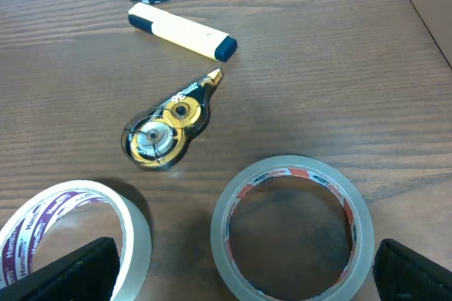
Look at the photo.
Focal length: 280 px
For my lab report, what is the width of the yellow marker at (199, 38) in cm? Just the number.
Answer:
2.5
Need to know the nearer one: the yellow marker at (199, 38) or the white tape roll at (286, 165).
Answer:
white tape roll
